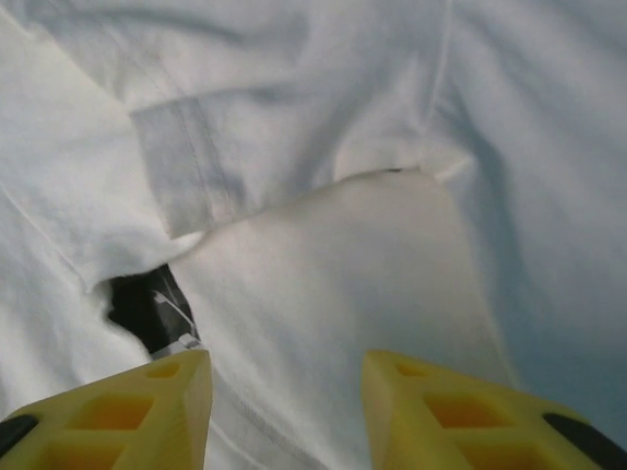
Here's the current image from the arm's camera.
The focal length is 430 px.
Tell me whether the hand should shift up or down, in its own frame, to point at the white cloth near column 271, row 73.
up

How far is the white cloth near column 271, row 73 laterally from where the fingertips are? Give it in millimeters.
left by 5 mm

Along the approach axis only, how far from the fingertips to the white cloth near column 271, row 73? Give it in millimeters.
~89 mm

